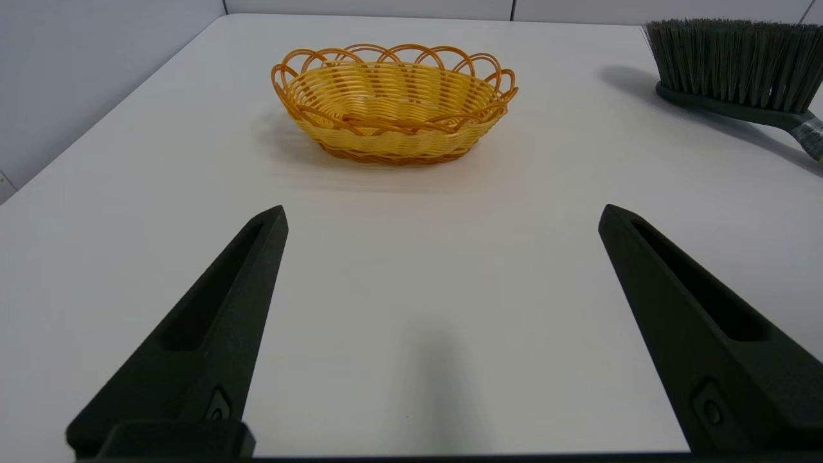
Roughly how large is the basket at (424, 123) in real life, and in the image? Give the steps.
Physical size: about 16.0 cm
Edges: (283, 103), (507, 106)
Apparent size = sqrt((507 - 283)^2 + (106 - 103)^2) = 224 px
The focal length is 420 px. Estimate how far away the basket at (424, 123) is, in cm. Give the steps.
Distance = focal length * physical size / apparent size = 420 * 16.0 / 224 = 30.0 cm
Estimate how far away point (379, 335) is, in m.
0.209
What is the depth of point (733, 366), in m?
0.071
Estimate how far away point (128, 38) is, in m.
0.414
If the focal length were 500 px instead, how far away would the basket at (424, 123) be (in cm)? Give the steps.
Distance = focal length * physical size / apparent size = 500 * 16.0 / 224 = 35.7 cm
